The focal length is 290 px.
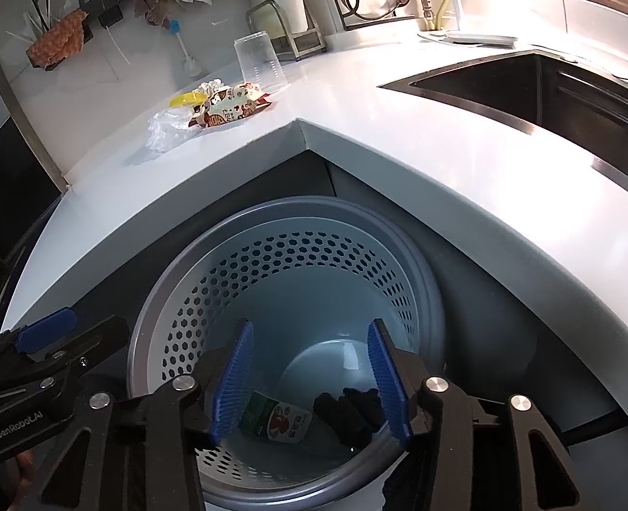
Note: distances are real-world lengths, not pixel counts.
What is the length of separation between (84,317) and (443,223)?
37.4cm

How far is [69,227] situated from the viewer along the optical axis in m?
0.318

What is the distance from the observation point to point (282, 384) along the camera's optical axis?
0.405 m

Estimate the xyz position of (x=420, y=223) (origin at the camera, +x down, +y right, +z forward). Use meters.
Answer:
(-0.024, 0.080, 0.208)

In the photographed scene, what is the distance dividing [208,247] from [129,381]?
15.9 cm

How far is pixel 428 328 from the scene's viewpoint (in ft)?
0.532

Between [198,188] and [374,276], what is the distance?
192 mm

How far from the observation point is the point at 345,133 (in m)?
0.210

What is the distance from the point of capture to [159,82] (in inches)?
23.62

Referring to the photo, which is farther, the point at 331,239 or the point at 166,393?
the point at 331,239

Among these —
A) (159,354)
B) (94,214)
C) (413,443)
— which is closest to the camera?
(413,443)

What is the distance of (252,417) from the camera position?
0.976ft

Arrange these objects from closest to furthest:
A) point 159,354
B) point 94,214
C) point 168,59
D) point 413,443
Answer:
point 413,443, point 159,354, point 94,214, point 168,59

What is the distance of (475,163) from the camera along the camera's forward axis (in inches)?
5.69

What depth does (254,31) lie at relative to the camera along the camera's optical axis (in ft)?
2.019

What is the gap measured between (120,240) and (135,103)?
60.2 centimetres

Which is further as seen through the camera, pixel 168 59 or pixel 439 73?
pixel 168 59

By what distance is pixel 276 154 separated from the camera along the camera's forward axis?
0.907 ft

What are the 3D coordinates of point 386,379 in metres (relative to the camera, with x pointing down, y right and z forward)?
(0.042, 0.025, 0.091)

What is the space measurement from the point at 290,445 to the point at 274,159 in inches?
13.51

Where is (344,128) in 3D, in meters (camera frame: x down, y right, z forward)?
(-0.101, 0.025, 0.217)

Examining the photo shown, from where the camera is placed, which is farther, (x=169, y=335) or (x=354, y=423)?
(x=354, y=423)

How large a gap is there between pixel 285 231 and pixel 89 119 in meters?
0.711
